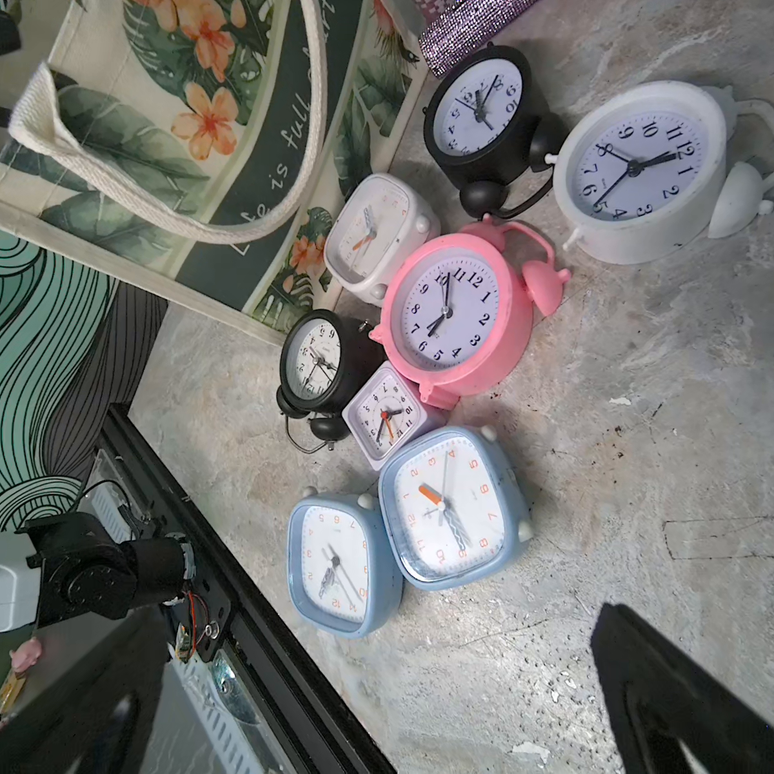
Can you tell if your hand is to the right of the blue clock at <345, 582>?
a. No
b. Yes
b
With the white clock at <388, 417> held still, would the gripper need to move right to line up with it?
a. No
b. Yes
b
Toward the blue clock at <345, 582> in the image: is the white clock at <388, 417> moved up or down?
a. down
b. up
a
